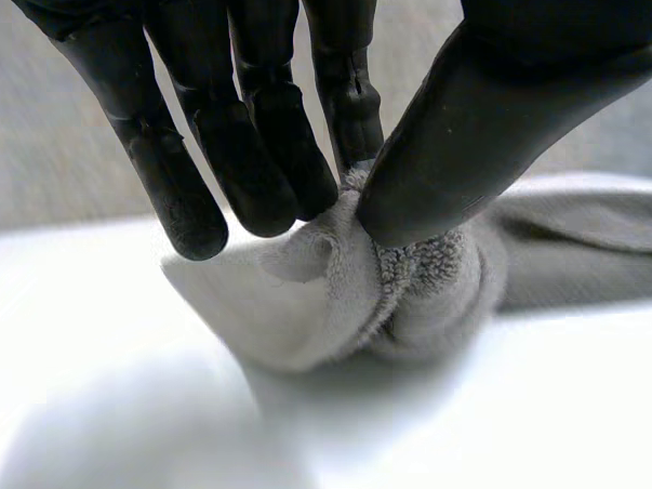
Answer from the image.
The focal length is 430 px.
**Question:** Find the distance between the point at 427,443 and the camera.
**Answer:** 17.8 cm

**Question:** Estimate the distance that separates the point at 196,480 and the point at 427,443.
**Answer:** 9.5 cm

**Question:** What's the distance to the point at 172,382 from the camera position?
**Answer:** 22.3 cm

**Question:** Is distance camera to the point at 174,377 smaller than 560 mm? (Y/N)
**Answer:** Y

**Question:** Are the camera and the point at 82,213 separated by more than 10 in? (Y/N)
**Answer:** Y

